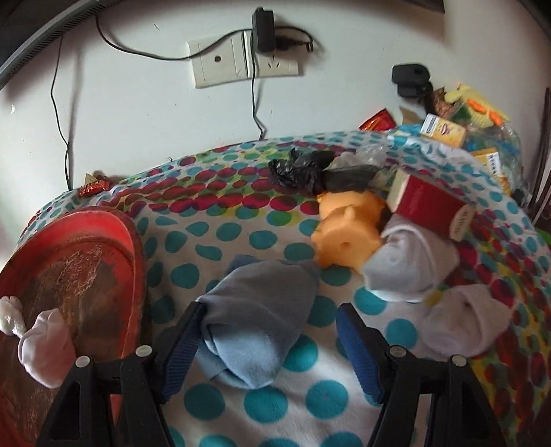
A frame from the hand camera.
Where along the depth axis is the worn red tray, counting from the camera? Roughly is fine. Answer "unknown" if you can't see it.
0.20 meters
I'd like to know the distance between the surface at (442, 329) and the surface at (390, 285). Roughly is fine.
0.05 meters
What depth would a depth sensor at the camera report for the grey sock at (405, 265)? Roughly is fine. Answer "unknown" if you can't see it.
0.11 meters
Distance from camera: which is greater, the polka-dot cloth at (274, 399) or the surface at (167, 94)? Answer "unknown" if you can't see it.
the surface at (167, 94)
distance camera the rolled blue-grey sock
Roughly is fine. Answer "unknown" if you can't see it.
0.11 meters
